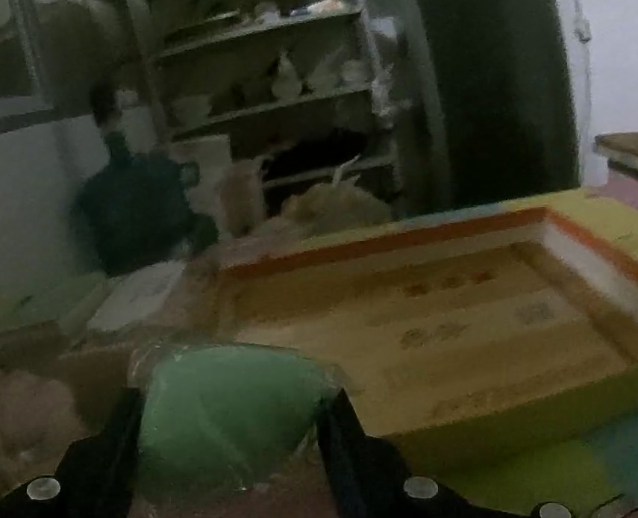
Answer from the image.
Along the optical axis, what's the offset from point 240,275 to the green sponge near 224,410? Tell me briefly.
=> About -282 mm.
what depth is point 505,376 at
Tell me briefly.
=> Close to 239 mm.
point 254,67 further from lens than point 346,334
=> Yes.
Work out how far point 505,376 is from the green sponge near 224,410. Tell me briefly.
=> About 188 mm apart.
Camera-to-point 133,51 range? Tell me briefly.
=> Point 133,51 sits about 1814 mm away.
